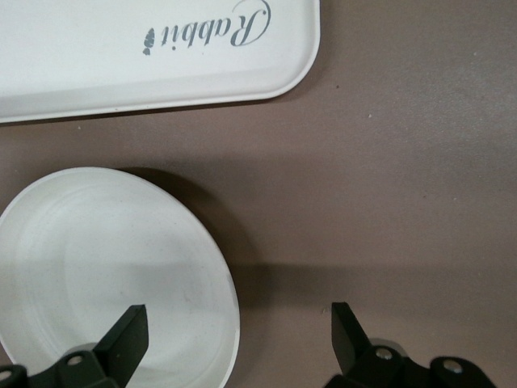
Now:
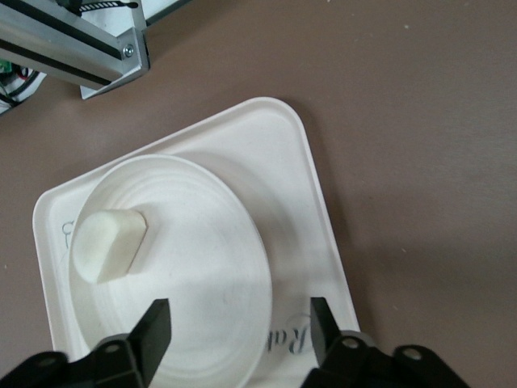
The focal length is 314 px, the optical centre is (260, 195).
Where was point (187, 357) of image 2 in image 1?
[100, 58]
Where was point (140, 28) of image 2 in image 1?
out of view
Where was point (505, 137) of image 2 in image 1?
out of view
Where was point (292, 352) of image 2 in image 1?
[233, 42]
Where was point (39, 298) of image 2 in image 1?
out of view
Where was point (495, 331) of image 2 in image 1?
[453, 11]
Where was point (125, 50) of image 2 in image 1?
out of view
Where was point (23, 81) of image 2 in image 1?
out of view
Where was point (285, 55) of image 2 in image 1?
out of view
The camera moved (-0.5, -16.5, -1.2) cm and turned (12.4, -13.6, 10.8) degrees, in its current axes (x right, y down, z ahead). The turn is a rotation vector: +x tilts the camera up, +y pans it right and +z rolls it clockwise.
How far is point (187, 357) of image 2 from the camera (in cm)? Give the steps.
Match in image 1: (100, 58)
Lens distortion: small
Corrected for the turn = (100, 58) rotated by (-12.4, 13.6, -10.8) degrees = (178, 162)
Disparity in y = 162 − 357 = -195 px
Pixels from centre = 162 − 195 = -33 px
Depth = (focal length × move down − pixels from centre × move ahead) ÷ disparity = (314 × (-16.5) − (-33) × (-1.2)) ÷ (-195) = (-5181 − 39.6) ÷ (-195) = -5220.6 ÷ (-195) = 26.8 cm
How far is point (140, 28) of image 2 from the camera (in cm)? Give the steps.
Match in image 1: out of view, so can't triangulate
Estimated depth ≈ 27.8 cm
